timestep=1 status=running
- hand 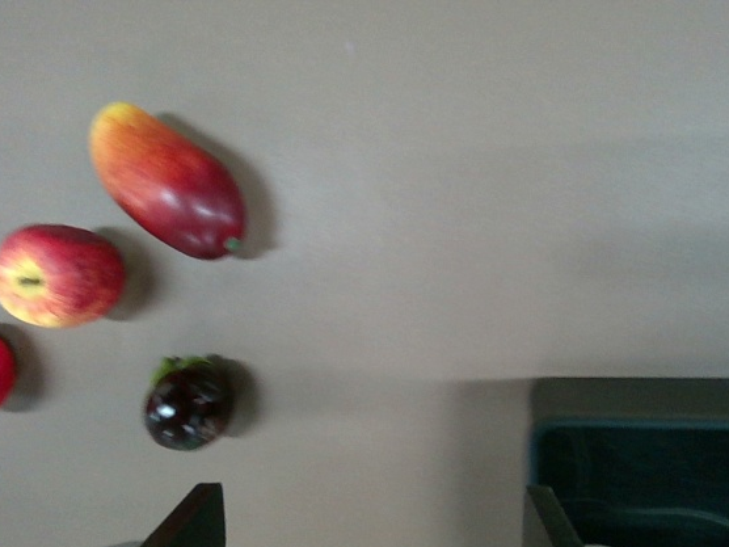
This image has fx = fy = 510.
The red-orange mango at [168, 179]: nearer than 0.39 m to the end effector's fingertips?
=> Yes.
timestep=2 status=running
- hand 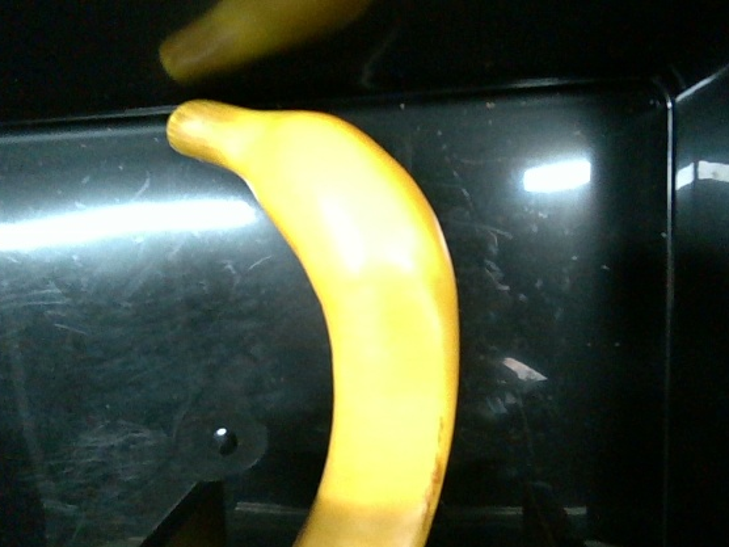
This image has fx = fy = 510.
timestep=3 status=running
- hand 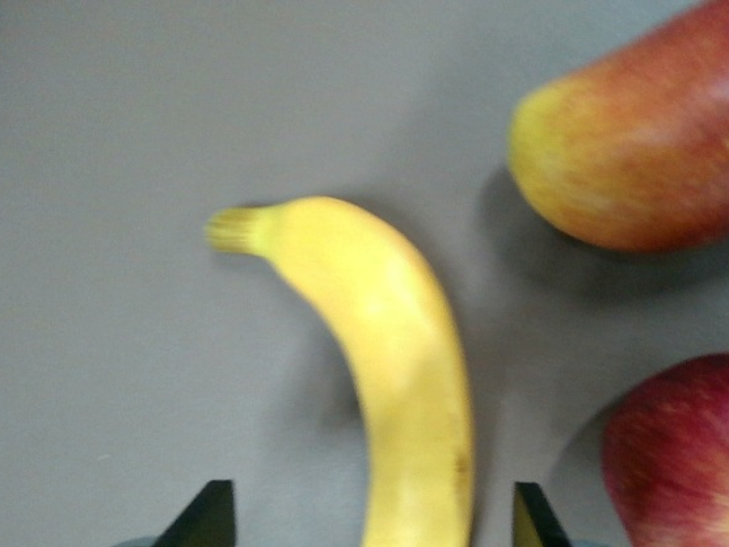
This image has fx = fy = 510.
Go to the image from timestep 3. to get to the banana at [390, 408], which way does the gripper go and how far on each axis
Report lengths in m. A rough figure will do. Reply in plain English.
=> Estimate: 0.01 m to the right, 0.03 m up and 0.00 m forward.
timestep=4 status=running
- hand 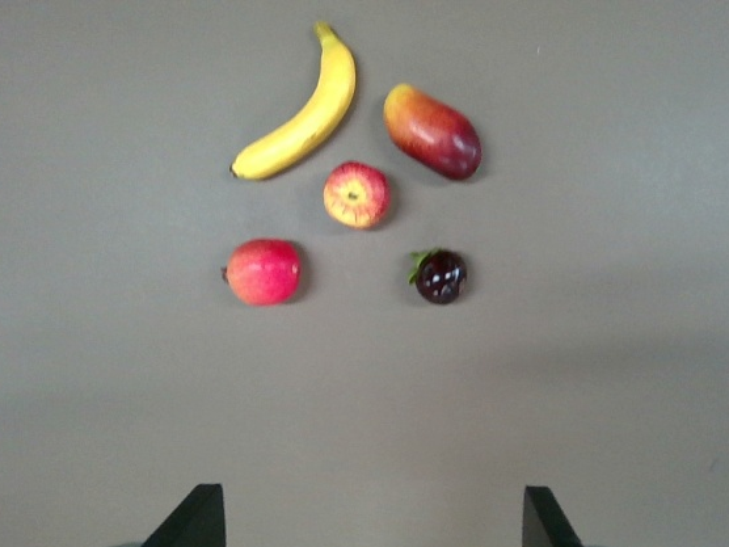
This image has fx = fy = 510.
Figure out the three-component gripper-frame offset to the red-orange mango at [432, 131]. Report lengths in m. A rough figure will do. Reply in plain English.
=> It's 0.04 m to the right, 0.22 m up and 0.37 m forward.
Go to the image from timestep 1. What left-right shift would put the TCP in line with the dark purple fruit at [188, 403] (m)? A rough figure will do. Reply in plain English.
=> 0.14 m to the left.
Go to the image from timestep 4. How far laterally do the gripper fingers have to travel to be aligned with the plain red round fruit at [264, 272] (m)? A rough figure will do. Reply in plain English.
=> Looks like 0.14 m to the left.
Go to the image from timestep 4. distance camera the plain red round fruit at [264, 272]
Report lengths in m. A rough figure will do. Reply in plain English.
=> Roughly 0.54 m from the viewpoint.
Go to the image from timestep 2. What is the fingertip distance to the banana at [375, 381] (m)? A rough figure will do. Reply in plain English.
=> 0.06 m from the fingertips.
